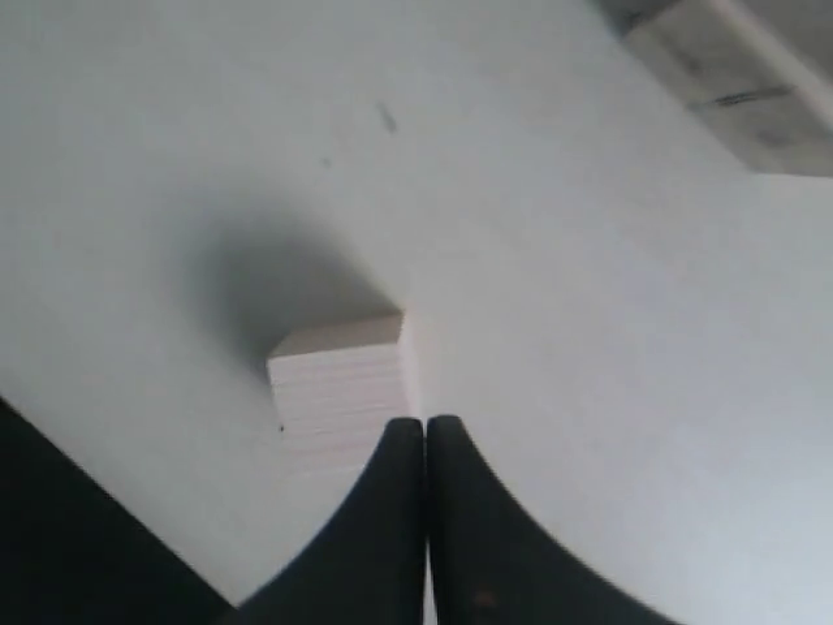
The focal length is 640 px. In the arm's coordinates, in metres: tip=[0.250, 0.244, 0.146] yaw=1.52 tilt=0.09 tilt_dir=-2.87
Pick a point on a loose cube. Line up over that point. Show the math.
Loose cube: at (341, 392)
Where the gripper would land: (424, 266)
Error right in the image ≈ -0.029 m
Error up in the image ≈ -0.036 m
Image right, in the arm's axes = (cos(yaw), sin(yaw)) = (cos(1.52), sin(1.52)) = (0.051, 0.999)
Image up, in the arm's axes = (-sin(yaw), cos(yaw)) = (-0.999, 0.051)
Move = error right * image right + error up * image up = -0.029 * (0.051, 0.999) + (-0.036) * (-0.999, 0.051) = (0.034, -0.031) m
Goal = tip + move = (0.250, 0.244) + (0.034, -0.031) = (0.284, 0.213) m
Distance to move = sqrt(0.034^2 + (-0.031)^2) = 0.046 m
Already lined up (within 0.02 m)? 0.046 >= 0.02, so no
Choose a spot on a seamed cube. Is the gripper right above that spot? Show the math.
Seamed cube: at (729, 78)
Where the gripper would land: (424, 266)
Error right in the image ≈ 0.097 m
Error up in the image ≈ 0.077 m
Image right, in the arm's axes = (cos(yaw), sin(yaw)) = (cos(1.52), sin(1.52)) = (0.051, 0.999)
Image up, in the arm's axes = (-sin(yaw), cos(yaw)) = (-0.999, 0.051)
Move = error right * image right + error up * image up = 0.097 * (0.051, 0.999) + 0.077 * (-0.999, 0.051) = (-0.072, 0.101) m
Goal = tip + move = (0.250, 0.244) + (-0.072, 0.101) = (0.178, 0.345) m
Distance to move = sqrt((-0.072)^2 + 0.101^2) = 0.124 m
Lined up (within 0.02 m)? 0.124 >= 0.02, so no
